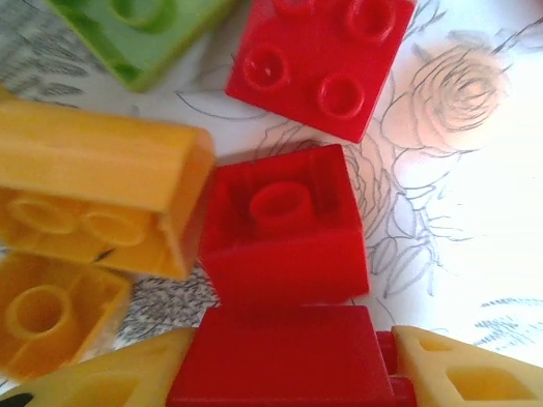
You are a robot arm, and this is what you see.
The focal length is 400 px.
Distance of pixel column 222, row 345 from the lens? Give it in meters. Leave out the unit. 0.08
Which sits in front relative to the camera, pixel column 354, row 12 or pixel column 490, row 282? pixel column 354, row 12
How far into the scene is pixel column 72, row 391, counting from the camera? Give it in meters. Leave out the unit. 0.07
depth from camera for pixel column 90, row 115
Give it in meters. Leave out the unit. 0.09
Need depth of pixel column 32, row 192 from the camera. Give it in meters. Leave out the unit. 0.08
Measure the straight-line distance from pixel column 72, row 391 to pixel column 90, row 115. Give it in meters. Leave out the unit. 0.06
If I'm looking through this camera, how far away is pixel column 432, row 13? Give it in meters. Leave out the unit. 0.10
